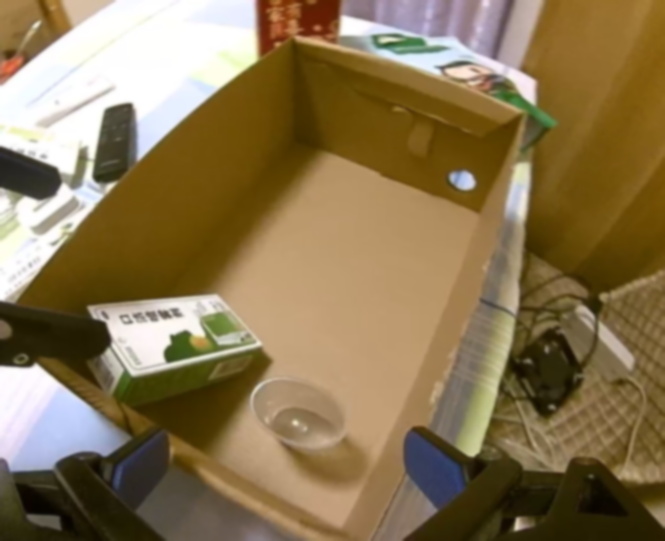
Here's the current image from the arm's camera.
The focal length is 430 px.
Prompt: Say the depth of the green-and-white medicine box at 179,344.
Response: The camera is 242 mm from the green-and-white medicine box at 179,344.

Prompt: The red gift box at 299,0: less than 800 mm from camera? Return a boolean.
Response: True

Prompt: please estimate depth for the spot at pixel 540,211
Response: I'd say 816 mm.

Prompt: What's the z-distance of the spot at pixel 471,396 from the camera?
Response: 313 mm or so.

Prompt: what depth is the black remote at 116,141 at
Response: I'd say 415 mm.

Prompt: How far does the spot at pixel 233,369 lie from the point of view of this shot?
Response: The spot at pixel 233,369 sits about 288 mm away.

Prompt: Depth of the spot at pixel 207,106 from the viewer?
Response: 287 mm, roughly.

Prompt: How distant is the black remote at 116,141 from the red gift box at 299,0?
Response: I'd say 269 mm.

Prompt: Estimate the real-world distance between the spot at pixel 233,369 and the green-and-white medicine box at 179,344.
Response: I get 57 mm.

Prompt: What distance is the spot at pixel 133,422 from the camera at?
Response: Depth: 160 mm.

